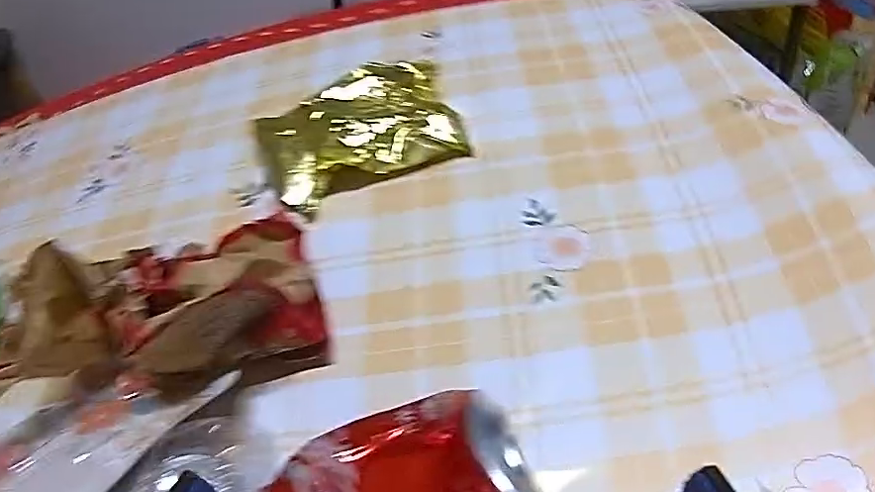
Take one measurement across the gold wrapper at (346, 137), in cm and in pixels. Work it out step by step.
Real span: about 11.9 cm
Opposite edges: (267, 168), (440, 101)
Apparent span = sqrt((440 - 267)^2 + (168 - 101)^2) = 186 px
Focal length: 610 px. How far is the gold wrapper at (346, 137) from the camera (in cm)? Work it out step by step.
Depth = focal length * real span / apparent span = 610 * 11.9 / 186 = 39.0 cm
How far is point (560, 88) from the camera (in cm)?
39.0
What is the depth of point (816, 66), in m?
1.187
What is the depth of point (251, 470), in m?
0.249
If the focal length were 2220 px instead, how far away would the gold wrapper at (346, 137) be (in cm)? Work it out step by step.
Depth = focal length * real span / apparent span = 2220 * 11.9 / 186 = 142.0 cm
